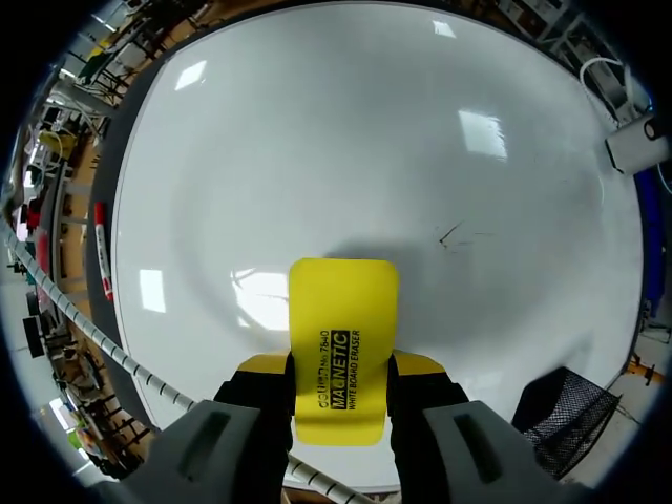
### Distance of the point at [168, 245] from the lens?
14.7 cm or so.

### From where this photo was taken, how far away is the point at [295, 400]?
8.6 cm or so.

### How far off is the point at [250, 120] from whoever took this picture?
About 14.2 cm from the camera.

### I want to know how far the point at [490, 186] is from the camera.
Looks like 12.9 cm.

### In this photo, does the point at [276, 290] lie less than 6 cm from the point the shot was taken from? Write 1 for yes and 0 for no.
0

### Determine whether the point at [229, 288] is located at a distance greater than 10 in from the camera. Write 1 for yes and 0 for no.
0

